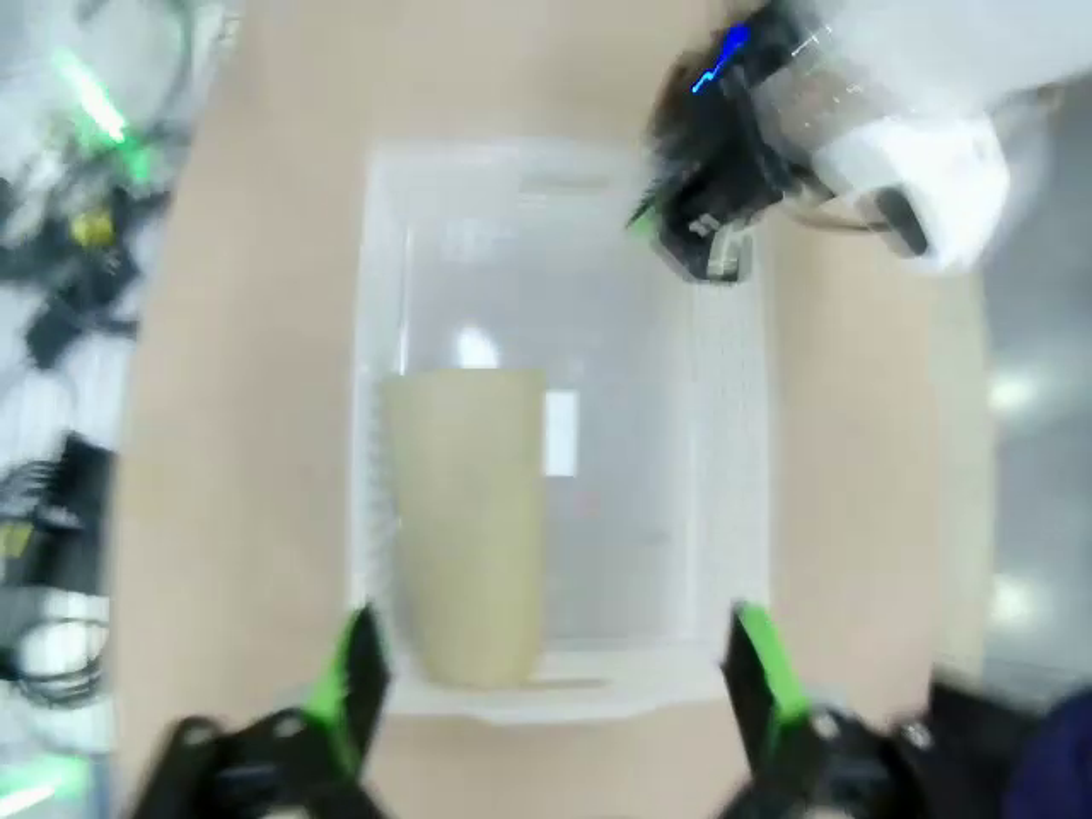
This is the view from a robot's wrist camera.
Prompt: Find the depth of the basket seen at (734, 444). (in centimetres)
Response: 39.4 centimetres

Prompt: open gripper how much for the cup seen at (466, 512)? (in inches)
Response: 2.8 inches

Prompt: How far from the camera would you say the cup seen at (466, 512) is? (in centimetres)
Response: 27.7 centimetres

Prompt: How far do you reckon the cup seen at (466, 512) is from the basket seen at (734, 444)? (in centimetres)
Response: 19.9 centimetres

